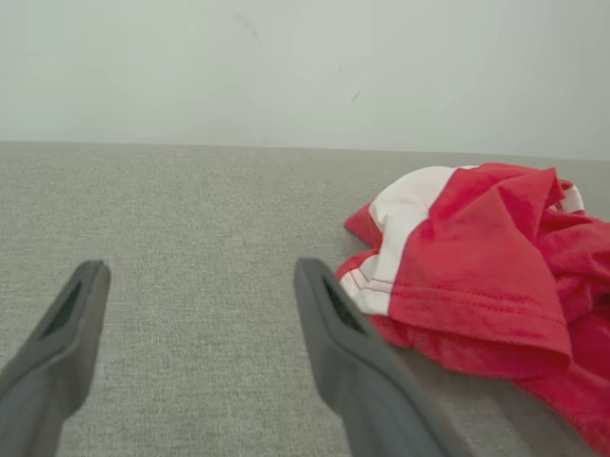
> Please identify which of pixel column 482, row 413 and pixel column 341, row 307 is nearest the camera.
pixel column 341, row 307
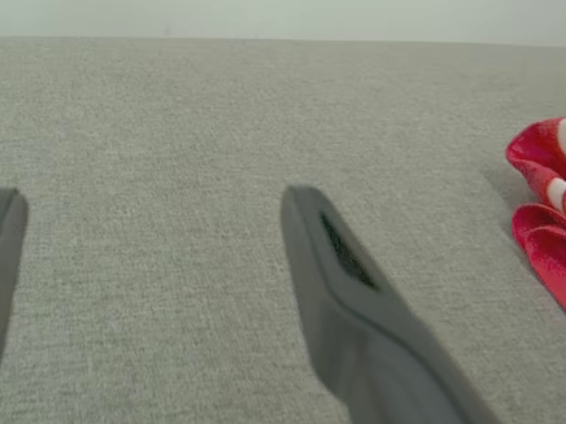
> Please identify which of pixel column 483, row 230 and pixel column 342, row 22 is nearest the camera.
pixel column 483, row 230
